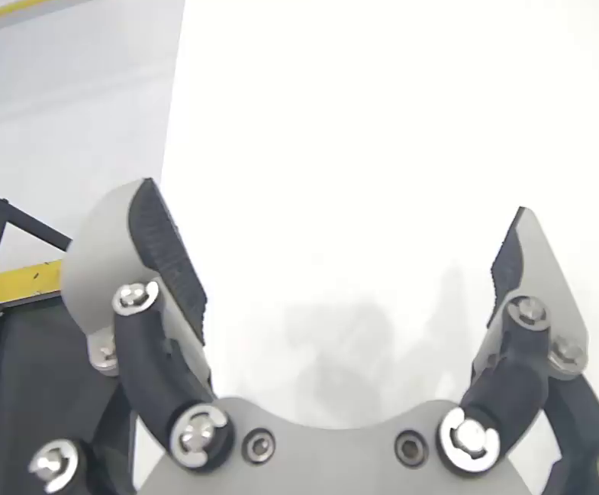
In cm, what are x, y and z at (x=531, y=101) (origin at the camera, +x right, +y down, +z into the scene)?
(14.8, -9.2, 20.9)

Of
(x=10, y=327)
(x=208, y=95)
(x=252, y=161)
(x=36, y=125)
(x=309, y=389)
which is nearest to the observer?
(x=309, y=389)

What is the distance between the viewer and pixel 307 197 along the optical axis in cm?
21.7

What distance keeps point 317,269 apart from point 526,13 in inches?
9.85

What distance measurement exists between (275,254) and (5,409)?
0.763m

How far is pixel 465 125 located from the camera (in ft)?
0.691

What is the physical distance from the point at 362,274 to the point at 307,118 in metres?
0.118

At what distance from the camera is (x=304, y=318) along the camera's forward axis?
0.606ft

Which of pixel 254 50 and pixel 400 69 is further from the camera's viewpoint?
pixel 254 50

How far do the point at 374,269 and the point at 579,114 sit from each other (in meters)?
0.164

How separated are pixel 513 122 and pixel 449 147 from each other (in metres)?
0.045

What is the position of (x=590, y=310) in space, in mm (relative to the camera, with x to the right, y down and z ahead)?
(132, 30, 158)

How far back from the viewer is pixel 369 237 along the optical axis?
7.76 inches

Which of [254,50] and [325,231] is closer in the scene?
[325,231]

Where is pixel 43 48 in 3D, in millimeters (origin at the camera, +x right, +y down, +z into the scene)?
(-789, -601, 1068)

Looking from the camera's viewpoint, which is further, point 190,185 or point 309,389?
point 190,185

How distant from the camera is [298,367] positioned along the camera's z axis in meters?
0.173

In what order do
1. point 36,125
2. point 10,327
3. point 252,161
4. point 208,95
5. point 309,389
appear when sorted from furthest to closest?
point 36,125 > point 10,327 > point 208,95 > point 252,161 > point 309,389

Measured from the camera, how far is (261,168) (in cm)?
23.3

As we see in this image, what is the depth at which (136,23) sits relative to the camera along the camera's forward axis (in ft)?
3.404

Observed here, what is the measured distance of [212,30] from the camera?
29.1 cm

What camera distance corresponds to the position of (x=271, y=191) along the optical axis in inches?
8.85

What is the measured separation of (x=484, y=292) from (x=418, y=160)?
0.084 meters
